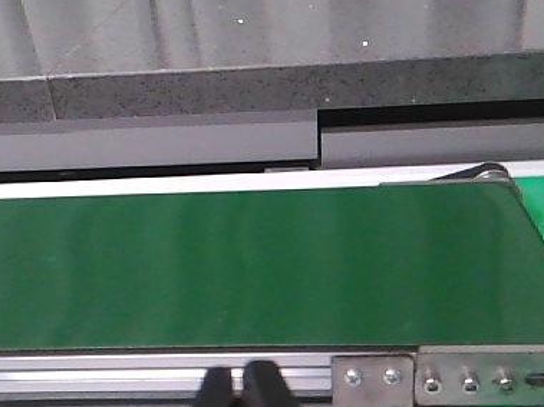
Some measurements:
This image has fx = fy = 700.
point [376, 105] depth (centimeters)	56.2
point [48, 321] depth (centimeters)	31.1
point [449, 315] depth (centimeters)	29.6
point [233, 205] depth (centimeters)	39.8
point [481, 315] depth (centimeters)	29.5
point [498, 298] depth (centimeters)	30.5
